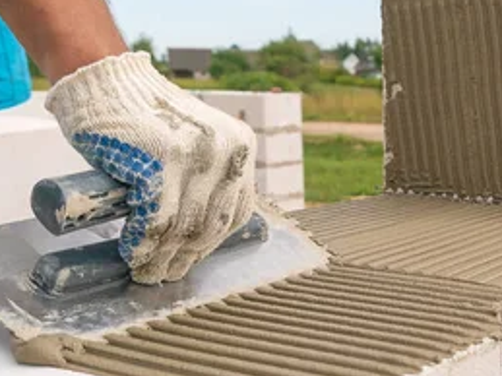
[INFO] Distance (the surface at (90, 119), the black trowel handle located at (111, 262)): 4.1 inches
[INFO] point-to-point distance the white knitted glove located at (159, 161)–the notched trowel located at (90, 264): 3.5 inches
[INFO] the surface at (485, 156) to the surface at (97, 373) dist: 29.3 inches
